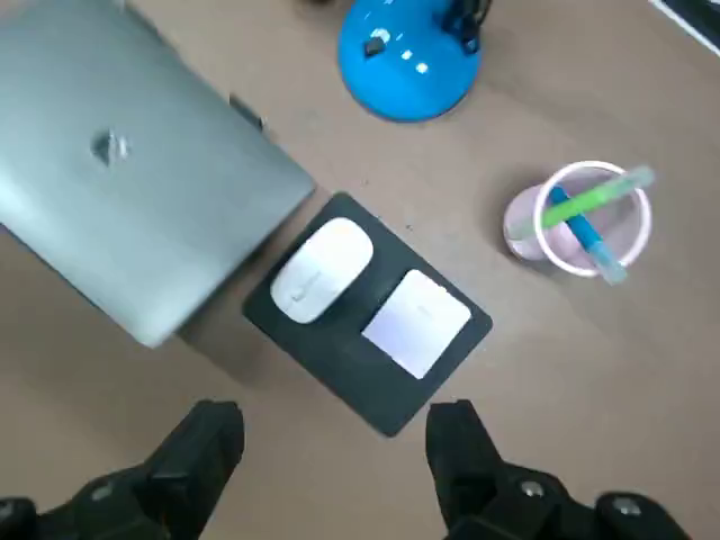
How far is the pink cup near [525, 223] from me, looking through this camera? Answer in a sentence. Answer: Its depth is about 0.351 m.
How far back from the lens is the laptop near [124, 168]? Answer in a sentence. Answer: It's about 0.356 m away.
distance from camera to the point at [617, 80]? Answer in a sentence. Answer: I'd say 0.403 m.
Depth reading at the mouse near [323, 271]? Tell me briefly. Answer: 0.394 m from the camera.
how far away is the phone near [416, 321] from the camera in this shot
Answer in a sentence. Answer: I'd estimate 0.408 m.
Which is farther from the spot the photo was taken from, the point at [332, 446] or the point at [596, 191]? Answer in a sentence. Answer: The point at [332, 446] lies farther out.
depth of the blue lamp near [405, 55]
Answer in a sentence. Answer: The camera is 0.397 m from the blue lamp near [405, 55].
What's the depth to the point at [597, 424]? Tell me briefly. Answer: Looks like 0.417 m.
